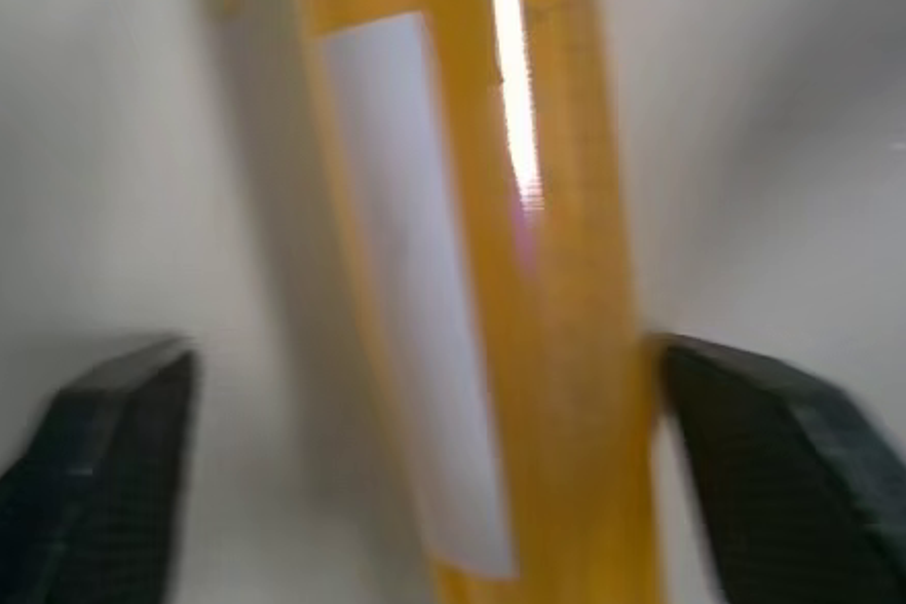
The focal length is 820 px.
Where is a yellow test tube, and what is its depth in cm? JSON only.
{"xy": [479, 274], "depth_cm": 8.2}
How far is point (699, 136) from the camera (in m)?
0.10
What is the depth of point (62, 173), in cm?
10.4
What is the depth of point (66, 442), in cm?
7.1
